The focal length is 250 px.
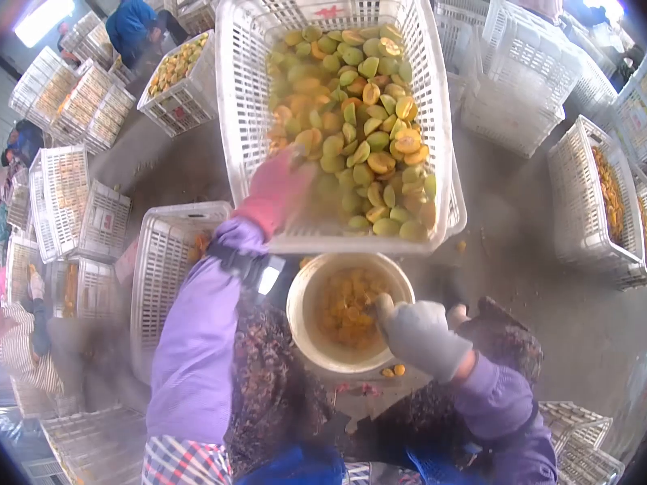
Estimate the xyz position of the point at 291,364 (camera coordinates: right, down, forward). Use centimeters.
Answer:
(-5.2, 19.8, 36.7)

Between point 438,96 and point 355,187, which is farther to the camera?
point 355,187

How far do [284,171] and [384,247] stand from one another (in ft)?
0.686

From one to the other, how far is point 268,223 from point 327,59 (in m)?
0.451

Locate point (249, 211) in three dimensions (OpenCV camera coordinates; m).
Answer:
(-0.095, -0.041, 0.310)

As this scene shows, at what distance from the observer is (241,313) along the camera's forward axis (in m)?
0.324

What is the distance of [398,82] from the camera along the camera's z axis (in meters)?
0.433

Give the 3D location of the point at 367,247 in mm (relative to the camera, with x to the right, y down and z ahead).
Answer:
(76, 8, 423)

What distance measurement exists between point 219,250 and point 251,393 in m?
0.212

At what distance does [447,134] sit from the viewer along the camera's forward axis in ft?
1.032

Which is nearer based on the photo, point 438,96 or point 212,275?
point 212,275

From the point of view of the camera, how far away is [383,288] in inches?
24.80

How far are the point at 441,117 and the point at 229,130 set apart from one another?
34.6 centimetres

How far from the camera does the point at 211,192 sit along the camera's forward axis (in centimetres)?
90.0

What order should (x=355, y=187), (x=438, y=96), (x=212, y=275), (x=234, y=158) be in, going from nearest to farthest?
(x=212, y=275)
(x=438, y=96)
(x=234, y=158)
(x=355, y=187)

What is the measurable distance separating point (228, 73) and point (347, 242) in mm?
381

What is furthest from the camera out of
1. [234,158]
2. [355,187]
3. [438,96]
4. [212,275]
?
[355,187]

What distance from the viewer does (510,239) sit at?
690 mm

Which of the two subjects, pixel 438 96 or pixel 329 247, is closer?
pixel 438 96

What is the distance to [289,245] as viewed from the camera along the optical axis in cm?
44.2

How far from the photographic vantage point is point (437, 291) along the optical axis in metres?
0.663

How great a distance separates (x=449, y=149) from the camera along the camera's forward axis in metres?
0.323

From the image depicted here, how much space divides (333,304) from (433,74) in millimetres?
605
